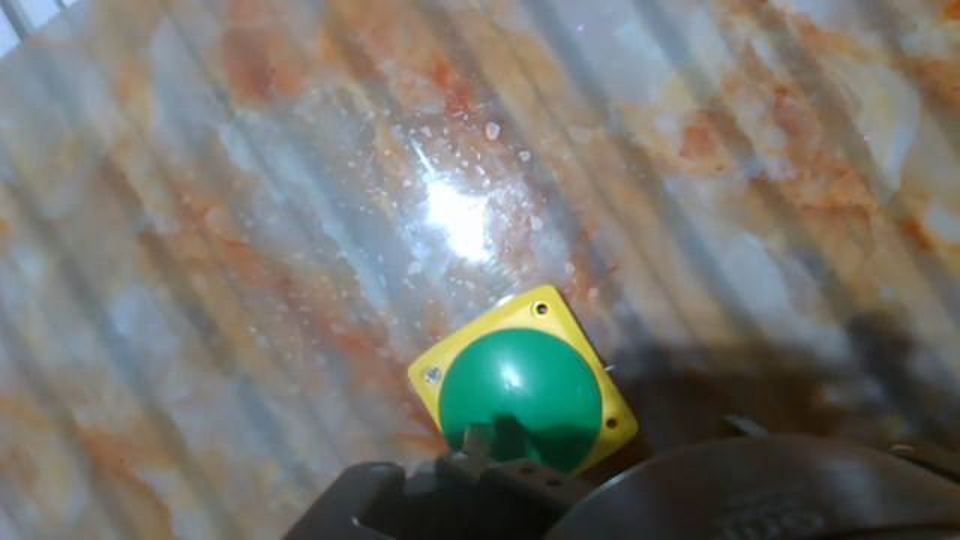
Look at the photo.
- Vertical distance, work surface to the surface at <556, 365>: 87 mm.
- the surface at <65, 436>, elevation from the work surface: 0 mm.
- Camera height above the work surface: 338 mm.
